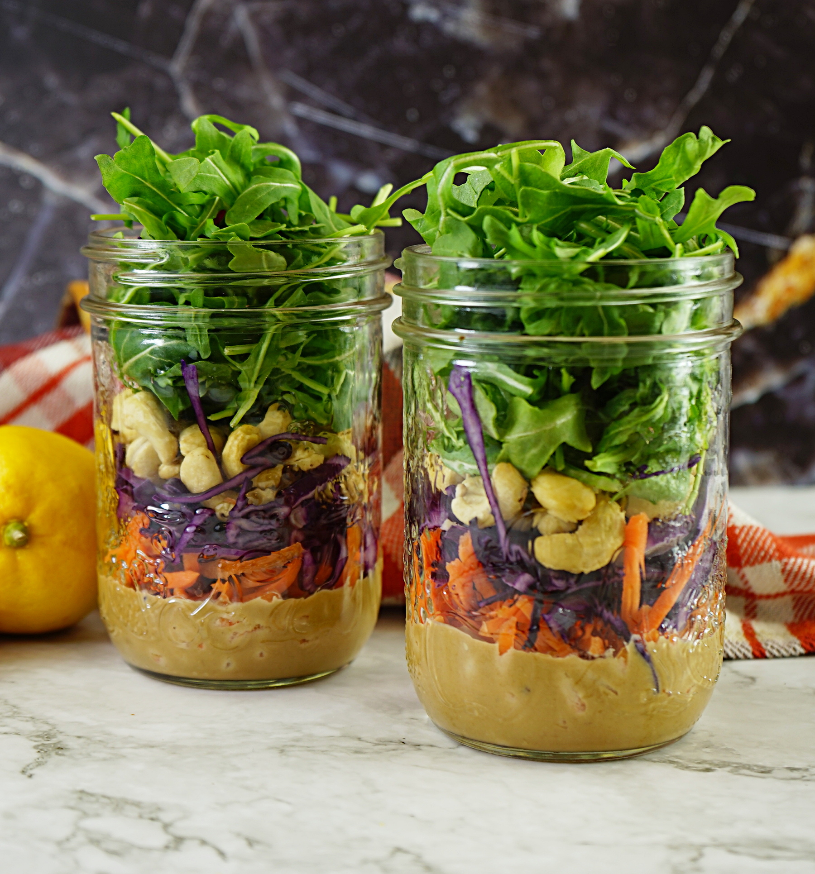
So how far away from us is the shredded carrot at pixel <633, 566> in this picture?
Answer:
About 41.8 centimetres.
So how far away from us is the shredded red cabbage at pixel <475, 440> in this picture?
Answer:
About 41.7 centimetres.
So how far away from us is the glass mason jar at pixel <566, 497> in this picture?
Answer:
About 40.6 centimetres.
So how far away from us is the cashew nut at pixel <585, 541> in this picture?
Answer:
About 41.1 centimetres.
